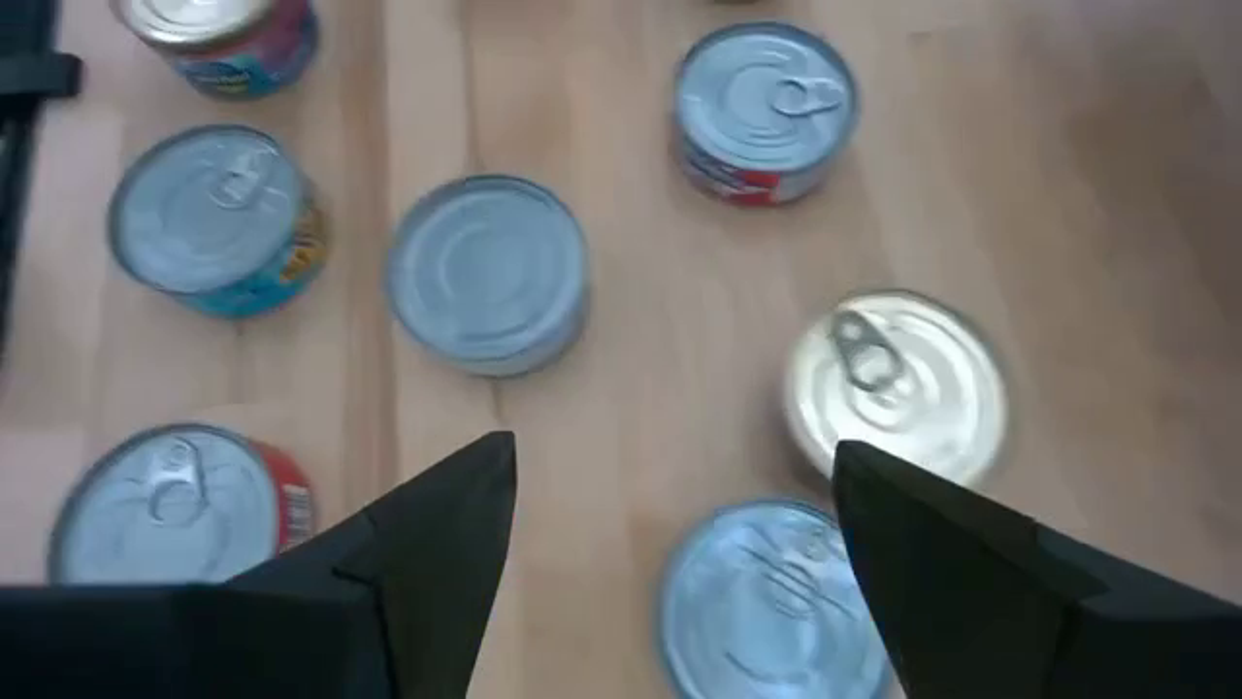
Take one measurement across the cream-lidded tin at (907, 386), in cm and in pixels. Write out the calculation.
Physical size ≈ 8.1 cm
Endpoints: (785, 380), (1004, 391)
Size in pixels = sqrt((1004 - 785)^2 + (391 - 380)^2) = 219 px
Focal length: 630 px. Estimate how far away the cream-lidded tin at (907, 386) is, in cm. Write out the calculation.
Depth = focal length * physical size / size in pixels = 630 * 8.1 / 219 = 23.3 cm
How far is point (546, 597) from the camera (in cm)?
25.6
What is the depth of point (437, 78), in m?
0.336
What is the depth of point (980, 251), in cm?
29.8
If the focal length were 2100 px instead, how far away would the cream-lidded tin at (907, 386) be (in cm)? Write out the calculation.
Depth = focal length * physical size / size in pixels = 2100 * 8.1 / 219 = 77.7 cm
